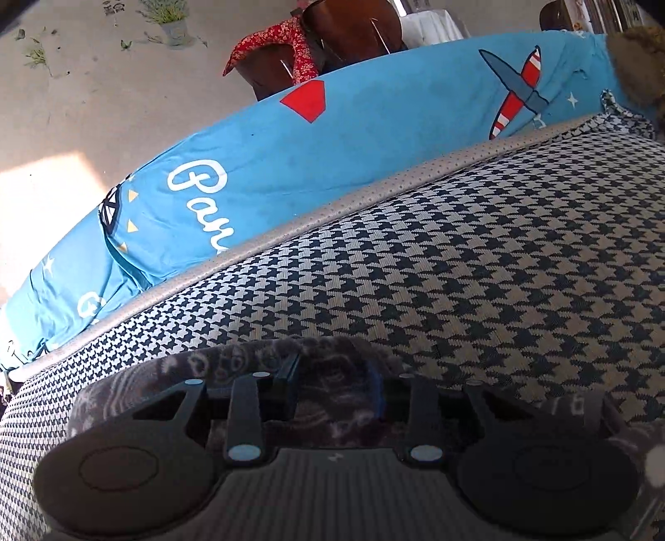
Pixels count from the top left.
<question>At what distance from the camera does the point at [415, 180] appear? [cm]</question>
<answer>roughly 34.4 centimetres</answer>
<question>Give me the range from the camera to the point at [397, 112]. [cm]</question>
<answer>roughly 33.9 centimetres</answer>
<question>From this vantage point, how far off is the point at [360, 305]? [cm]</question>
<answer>roughly 23.3 centimetres</answer>
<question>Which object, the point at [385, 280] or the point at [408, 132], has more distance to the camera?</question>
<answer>the point at [408, 132]</answer>
